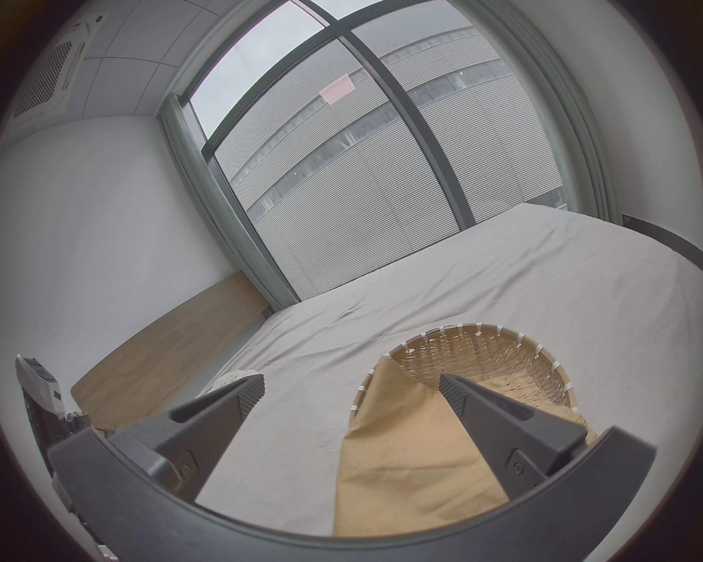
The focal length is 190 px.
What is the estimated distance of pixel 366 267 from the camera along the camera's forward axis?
1281 mm

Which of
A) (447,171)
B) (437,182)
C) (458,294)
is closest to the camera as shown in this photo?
(458,294)

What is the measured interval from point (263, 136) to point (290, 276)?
1.119 m

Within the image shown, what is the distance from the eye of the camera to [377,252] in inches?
48.23

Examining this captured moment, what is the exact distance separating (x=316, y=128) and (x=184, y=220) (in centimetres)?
124.4

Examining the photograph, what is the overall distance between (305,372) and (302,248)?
1.003 metres

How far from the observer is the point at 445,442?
192 mm

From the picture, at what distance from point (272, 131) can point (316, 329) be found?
4.550 feet

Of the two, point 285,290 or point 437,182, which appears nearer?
point 437,182

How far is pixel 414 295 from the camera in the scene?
621 millimetres

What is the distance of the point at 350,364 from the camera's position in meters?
0.479

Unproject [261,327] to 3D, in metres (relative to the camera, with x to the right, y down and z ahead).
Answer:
(-0.679, 0.350, 1.345)

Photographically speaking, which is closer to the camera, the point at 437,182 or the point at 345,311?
the point at 345,311

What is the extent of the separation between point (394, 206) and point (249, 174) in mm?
1150

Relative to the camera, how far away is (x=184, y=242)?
115.1 cm

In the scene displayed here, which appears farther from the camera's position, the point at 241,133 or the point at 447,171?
the point at 241,133

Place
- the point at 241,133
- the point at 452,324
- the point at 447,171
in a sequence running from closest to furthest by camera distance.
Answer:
the point at 452,324, the point at 447,171, the point at 241,133

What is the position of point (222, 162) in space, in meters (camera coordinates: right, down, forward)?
(-1.123, -1.043, 1.291)

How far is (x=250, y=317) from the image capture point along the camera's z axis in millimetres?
1360

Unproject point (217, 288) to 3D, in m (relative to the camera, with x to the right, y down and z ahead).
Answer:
(-0.982, 0.047, 1.225)

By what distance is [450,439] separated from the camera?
192 mm

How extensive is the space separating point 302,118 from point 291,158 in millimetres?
287

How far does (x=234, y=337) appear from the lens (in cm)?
118.4
